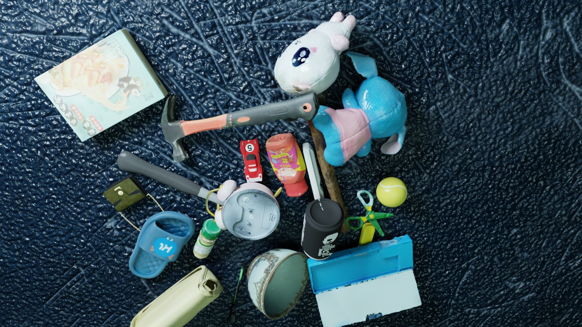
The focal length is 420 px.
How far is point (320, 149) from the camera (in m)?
0.855
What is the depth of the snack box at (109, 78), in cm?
80.0
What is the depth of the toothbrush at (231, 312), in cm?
101.6
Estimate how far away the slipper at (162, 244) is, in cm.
92.3
